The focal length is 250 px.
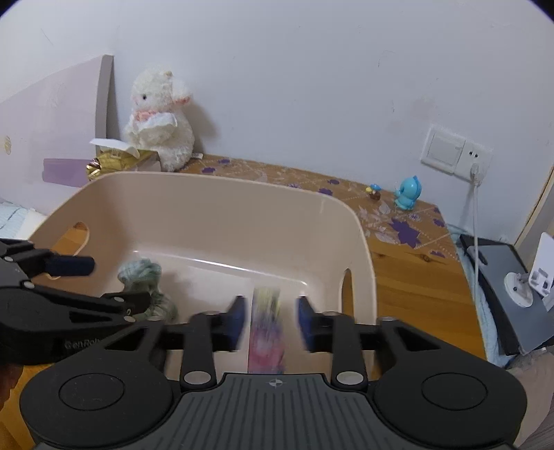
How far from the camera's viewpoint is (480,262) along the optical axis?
0.440 meters

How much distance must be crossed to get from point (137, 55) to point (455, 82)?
2.444ft

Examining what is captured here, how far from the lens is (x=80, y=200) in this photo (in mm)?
236

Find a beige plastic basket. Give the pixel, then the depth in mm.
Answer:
(215, 204), 278 mm

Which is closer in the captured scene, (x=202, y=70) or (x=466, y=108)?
(x=466, y=108)

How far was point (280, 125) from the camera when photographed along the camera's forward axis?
0.528 meters

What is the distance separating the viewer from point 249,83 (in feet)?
1.574

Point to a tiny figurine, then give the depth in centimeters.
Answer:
(375, 192), 50.5 centimeters

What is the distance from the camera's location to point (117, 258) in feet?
1.005

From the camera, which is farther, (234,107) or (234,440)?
(234,107)

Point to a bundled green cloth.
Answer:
[145, 287]

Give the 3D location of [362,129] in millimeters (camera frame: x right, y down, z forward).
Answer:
(185, -242, 488)

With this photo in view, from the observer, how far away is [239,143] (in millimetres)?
577

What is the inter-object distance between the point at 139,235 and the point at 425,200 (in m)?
0.596

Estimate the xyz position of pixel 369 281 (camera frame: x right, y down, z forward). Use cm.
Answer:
(6.5, 2.6, 16.8)

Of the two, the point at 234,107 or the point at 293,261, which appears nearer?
the point at 293,261

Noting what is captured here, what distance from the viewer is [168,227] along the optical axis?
305 mm

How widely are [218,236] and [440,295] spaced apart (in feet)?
1.068

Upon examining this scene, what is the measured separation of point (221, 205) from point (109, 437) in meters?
0.259

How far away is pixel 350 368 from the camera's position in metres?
0.062

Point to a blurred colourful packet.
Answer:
[267,332]

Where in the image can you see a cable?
(476, 180)

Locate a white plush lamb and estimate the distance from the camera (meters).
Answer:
(159, 121), 0.449 meters
